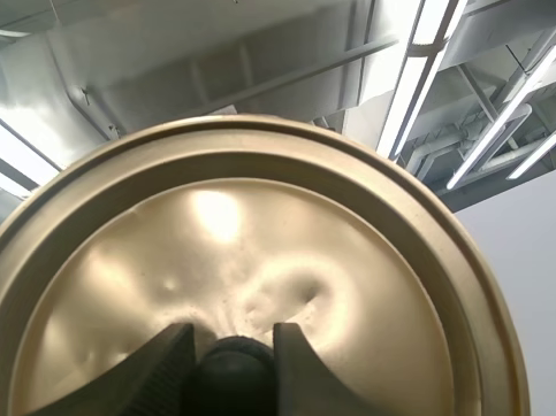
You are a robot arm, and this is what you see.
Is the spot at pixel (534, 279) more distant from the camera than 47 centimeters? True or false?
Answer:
False
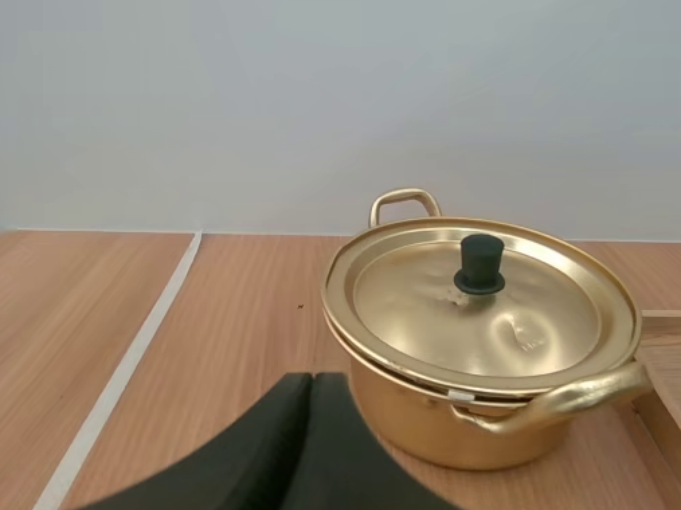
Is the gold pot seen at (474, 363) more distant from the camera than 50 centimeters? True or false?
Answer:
False
